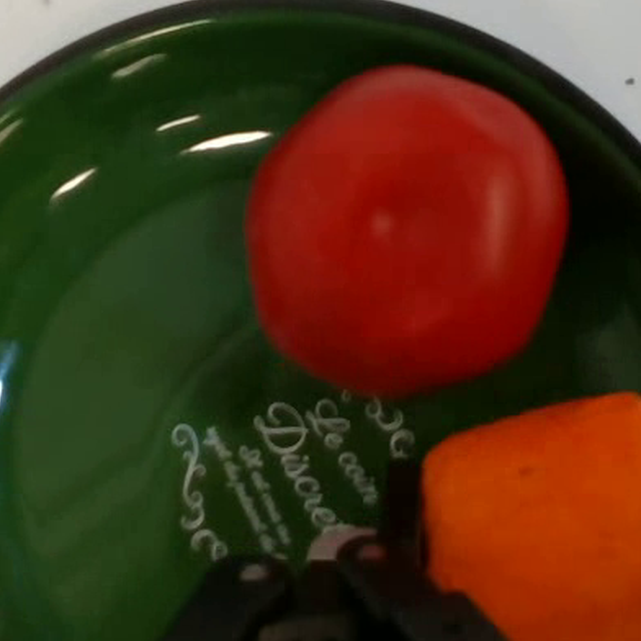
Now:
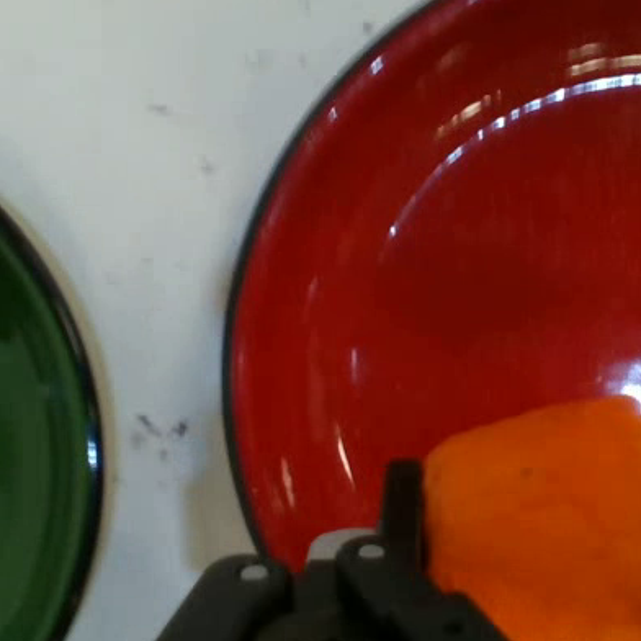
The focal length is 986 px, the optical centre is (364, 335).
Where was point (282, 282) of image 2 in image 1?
out of view
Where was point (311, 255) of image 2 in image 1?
out of view
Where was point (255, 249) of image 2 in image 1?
out of view
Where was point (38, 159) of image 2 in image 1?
out of view
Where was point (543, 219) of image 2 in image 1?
out of view
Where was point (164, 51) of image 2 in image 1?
out of view
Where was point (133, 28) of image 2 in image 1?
out of view
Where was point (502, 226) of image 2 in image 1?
out of view
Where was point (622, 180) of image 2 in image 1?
out of view
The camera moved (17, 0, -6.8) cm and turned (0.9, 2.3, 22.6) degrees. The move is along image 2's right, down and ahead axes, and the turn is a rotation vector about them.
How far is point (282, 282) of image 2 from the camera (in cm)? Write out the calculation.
Match in image 1: out of view, so can't triangulate
Depth ≈ 29.0 cm
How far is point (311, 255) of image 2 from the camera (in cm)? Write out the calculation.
Match in image 1: out of view, so can't triangulate
Depth ≈ 29.6 cm
